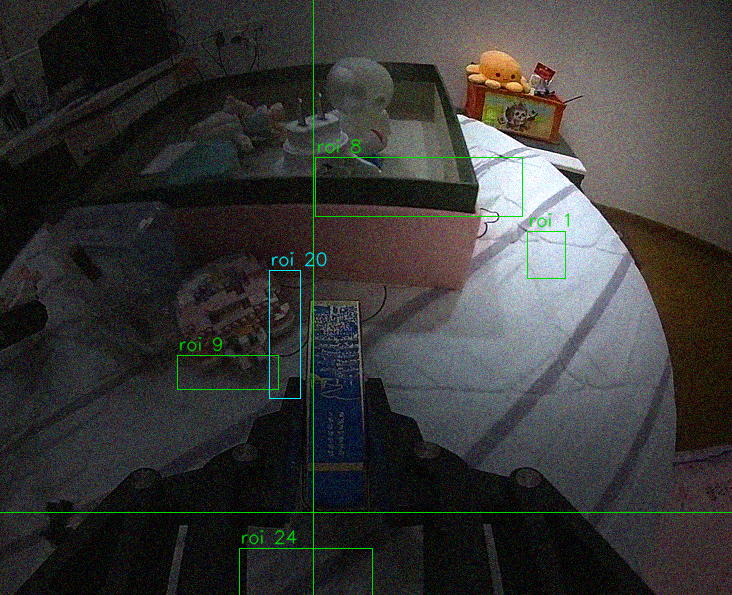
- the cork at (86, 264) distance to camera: 103 millimeters.
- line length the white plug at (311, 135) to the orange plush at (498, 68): 1003 millimeters.
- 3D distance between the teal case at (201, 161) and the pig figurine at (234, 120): 66 millimeters.
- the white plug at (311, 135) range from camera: 160 millimeters.
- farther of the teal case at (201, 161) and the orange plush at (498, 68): The orange plush.
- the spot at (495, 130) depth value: 284 millimeters.
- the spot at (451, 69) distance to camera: 1002 millimeters.
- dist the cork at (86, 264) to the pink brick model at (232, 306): 68 millimeters.
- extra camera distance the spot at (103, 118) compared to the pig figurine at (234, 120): 476 millimeters.
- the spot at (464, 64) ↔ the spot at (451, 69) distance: 55 millimeters.
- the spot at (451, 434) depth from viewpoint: 118 millimeters.
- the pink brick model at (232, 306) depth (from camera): 136 millimeters.
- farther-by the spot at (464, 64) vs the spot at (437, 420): 854 millimeters.
